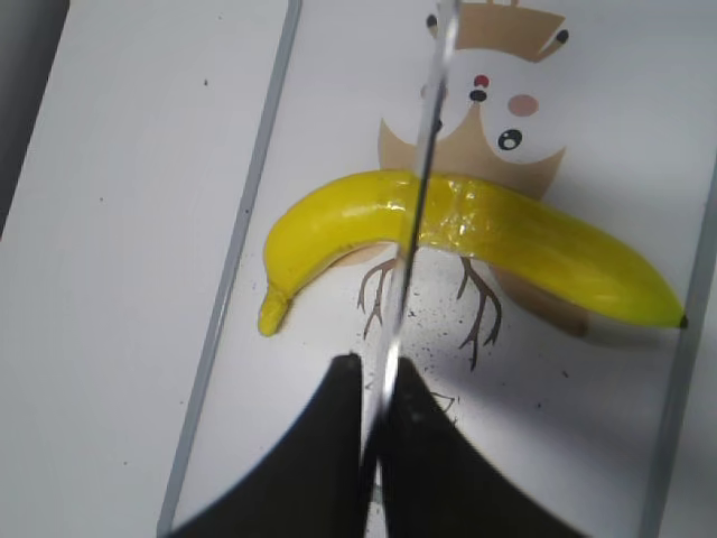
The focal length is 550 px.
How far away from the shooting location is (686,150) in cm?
24.5

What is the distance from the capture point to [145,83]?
1.047 ft

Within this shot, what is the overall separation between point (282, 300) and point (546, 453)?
0.198m

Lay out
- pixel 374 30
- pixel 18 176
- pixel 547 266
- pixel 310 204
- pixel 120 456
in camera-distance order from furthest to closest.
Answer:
1. pixel 18 176
2. pixel 120 456
3. pixel 374 30
4. pixel 310 204
5. pixel 547 266

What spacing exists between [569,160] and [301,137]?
13.3 cm

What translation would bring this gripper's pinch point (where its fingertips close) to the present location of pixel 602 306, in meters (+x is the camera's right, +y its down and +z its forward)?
(0.094, -0.010, 0.102)

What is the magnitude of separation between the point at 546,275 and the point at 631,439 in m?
0.083

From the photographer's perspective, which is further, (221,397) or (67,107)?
(67,107)

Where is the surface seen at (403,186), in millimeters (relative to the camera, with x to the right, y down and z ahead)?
(18, -28, 238)

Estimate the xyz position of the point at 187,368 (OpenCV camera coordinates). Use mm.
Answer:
(-94, 63, 298)

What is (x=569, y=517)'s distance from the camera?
0.213 feet

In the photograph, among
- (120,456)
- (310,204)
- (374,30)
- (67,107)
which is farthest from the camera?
(67,107)

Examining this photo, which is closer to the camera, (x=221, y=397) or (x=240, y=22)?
(x=221, y=397)

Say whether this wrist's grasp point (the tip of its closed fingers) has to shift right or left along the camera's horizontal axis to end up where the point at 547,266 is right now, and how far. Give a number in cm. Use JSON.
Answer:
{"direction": "right", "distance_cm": 7.3}

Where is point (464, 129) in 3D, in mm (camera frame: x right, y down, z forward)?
(49, -59, 266)

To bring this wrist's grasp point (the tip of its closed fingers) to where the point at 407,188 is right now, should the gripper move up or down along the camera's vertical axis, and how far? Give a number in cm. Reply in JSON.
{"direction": "up", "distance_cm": 6.0}

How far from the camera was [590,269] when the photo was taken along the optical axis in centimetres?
22.0

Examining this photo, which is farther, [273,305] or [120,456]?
[120,456]

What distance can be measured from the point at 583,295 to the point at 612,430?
66mm

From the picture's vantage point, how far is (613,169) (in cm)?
25.0

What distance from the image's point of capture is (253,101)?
0.987 ft

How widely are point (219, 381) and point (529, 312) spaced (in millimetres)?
160

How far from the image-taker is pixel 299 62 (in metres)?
0.292

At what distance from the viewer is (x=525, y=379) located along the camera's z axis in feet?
0.822

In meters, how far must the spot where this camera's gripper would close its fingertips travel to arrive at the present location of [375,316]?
0.149

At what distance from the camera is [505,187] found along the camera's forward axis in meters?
0.235

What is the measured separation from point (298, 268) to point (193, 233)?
0.081 meters
